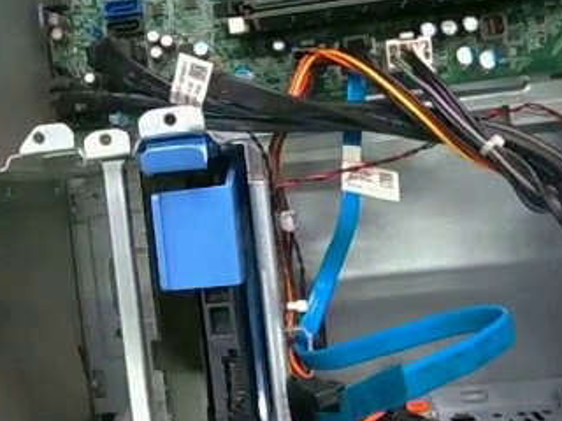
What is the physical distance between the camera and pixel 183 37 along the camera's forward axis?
1.044ft

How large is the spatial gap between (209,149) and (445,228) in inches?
7.18

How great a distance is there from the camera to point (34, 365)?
26.0 cm

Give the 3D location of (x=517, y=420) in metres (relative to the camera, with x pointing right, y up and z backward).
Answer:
(0.104, -0.093, -0.323)

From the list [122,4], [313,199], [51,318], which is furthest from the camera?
[313,199]

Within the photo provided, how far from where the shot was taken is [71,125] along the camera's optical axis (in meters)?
0.317

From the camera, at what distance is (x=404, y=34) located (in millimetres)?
298

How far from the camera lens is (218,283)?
18.3 cm

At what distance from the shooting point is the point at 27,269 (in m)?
0.270

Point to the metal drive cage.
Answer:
(115, 344)

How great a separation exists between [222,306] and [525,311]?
20.1cm

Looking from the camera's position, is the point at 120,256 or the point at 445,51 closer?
the point at 120,256

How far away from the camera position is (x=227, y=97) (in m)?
0.253

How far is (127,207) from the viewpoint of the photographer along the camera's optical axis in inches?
7.37

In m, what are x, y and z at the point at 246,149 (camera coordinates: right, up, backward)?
(-0.010, 0.017, -0.193)

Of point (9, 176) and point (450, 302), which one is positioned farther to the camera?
point (450, 302)

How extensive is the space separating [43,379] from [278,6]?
0.187 m

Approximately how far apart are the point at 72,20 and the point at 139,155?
0.166 metres
